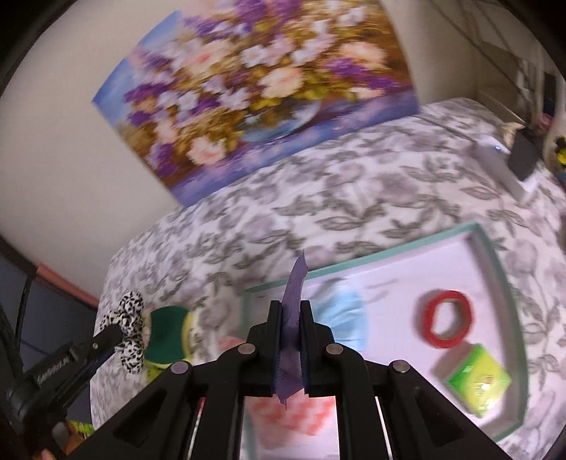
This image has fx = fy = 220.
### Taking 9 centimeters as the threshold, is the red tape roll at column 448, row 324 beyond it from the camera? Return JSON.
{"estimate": true}

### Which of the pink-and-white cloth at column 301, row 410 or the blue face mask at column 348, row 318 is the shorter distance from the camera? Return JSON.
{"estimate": "pink-and-white cloth"}

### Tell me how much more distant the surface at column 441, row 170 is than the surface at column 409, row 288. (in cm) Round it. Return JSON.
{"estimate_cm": 4}

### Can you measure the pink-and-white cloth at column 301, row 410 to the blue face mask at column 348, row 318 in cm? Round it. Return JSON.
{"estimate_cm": 10}

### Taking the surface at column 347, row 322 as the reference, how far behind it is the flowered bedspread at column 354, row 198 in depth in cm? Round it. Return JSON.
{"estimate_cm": 9}

